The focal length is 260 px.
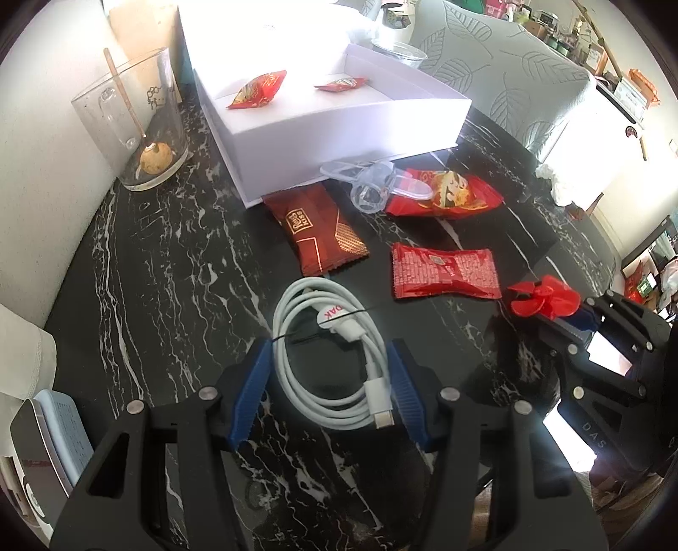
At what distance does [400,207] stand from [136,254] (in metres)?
0.188

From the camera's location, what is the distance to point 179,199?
0.174 m

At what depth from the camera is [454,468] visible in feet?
0.145

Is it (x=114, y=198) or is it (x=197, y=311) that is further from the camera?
(x=114, y=198)

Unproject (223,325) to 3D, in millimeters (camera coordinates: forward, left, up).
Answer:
(131, 58, -29)

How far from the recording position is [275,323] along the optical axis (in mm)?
127

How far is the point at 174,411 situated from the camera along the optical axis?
2.55 inches

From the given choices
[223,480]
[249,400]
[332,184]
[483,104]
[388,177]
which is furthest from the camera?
[483,104]

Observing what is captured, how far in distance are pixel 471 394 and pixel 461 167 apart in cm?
20.1

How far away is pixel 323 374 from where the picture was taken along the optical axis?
12.3cm

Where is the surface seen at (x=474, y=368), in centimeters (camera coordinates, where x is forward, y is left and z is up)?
(12.5, -8.3, -5.5)

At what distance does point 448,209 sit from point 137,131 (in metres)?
0.228

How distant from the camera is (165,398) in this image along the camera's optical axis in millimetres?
108

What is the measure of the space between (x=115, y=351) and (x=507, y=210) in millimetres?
323

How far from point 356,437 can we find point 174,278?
0.138 m

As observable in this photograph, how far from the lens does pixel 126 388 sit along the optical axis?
4.17 inches

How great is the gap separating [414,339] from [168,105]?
0.782 ft

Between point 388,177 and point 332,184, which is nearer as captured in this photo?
point 388,177

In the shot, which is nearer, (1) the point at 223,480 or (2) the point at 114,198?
(1) the point at 223,480

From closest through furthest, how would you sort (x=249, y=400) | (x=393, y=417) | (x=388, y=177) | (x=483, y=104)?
(x=249, y=400) < (x=393, y=417) < (x=388, y=177) < (x=483, y=104)

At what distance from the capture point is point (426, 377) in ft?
0.279

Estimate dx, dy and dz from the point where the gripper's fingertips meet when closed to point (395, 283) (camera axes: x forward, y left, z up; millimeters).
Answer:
(13, -37, 28)

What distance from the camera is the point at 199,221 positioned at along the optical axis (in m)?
0.165

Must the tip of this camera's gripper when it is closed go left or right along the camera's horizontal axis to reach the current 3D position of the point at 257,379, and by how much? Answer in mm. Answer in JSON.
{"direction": "left", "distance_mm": 28}

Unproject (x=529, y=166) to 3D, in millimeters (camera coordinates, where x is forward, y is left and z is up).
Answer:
(242, -259, 137)

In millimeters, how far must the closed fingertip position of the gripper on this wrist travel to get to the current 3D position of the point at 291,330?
21

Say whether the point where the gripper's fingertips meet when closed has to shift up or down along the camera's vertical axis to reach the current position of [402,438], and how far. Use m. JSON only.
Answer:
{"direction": "down", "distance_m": 0.048}
